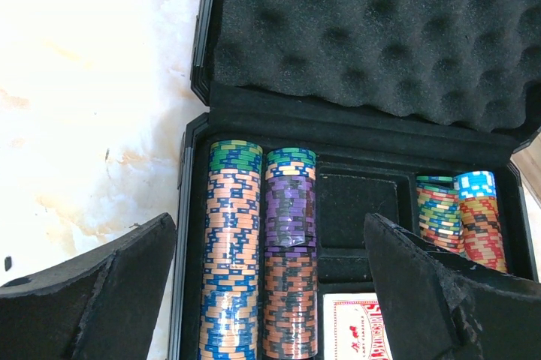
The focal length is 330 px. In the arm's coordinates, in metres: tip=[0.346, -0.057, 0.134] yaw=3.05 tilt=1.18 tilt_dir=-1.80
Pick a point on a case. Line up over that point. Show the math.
Case: at (377, 148)
Where the gripper would land: (234, 238)
Offset right in the image ≈ 0.117 m
Offset up in the image ≈ 0.077 m
Image right, in the arm's axes = (cos(yaw), sin(yaw)) = (cos(3.05), sin(3.05)) = (-0.996, 0.091)
Image up, in the arm's axes = (-sin(yaw), cos(yaw)) = (-0.091, -0.996)
Move = offset right * image right + offset up * image up = 0.117 * (-0.996, 0.091) + 0.077 * (-0.091, -0.996) = (-0.124, -0.066) m
New position = tip + move = (0.346, -0.057) + (-0.124, -0.066) = (0.222, -0.123) m
Length of the move = sqrt((-0.124)^2 + (-0.066)^2) = 0.140 m
Already lined up (within 0.02 m)? 0.140 >= 0.02, so no
